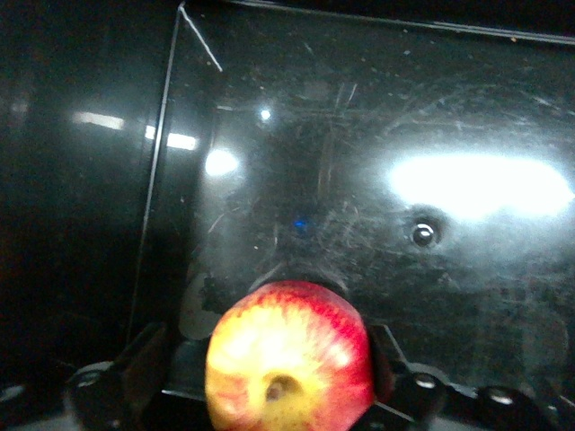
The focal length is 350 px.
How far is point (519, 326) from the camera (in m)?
0.17
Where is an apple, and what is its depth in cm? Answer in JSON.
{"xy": [288, 361], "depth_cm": 11.6}
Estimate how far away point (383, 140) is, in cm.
18.1
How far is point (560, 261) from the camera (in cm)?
17.3
